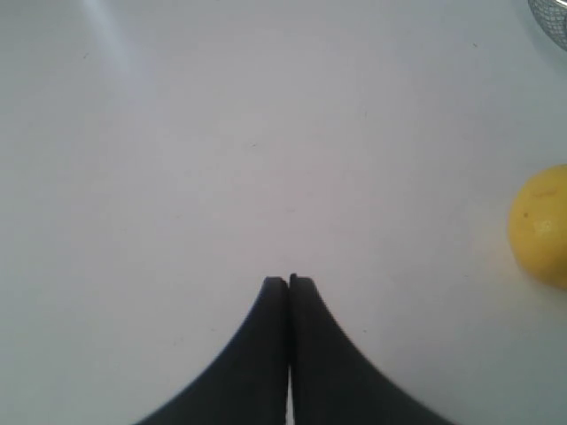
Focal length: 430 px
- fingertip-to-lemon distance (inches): 5.5
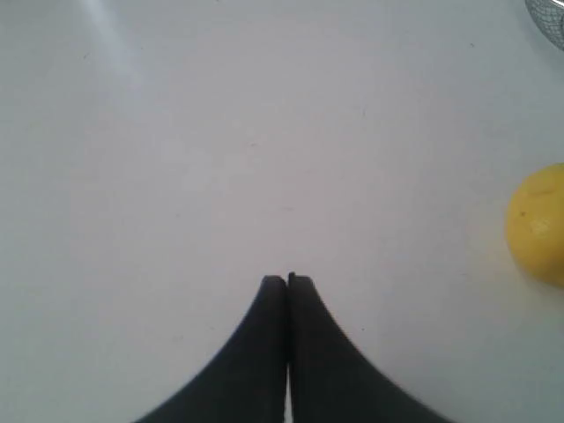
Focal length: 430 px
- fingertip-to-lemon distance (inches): 5.5
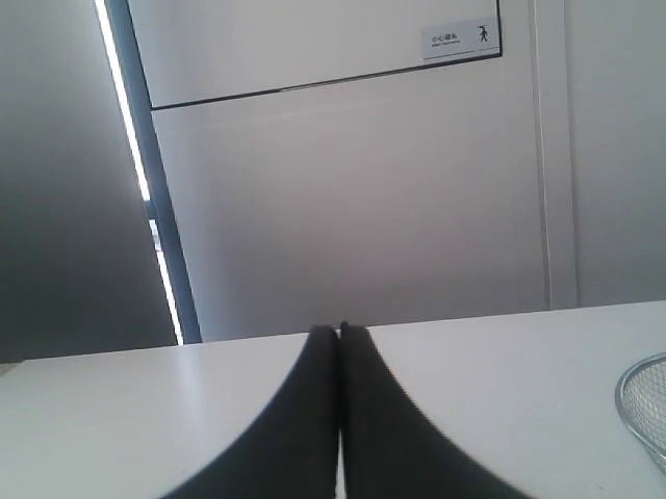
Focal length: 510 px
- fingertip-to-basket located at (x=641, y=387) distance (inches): 16.1
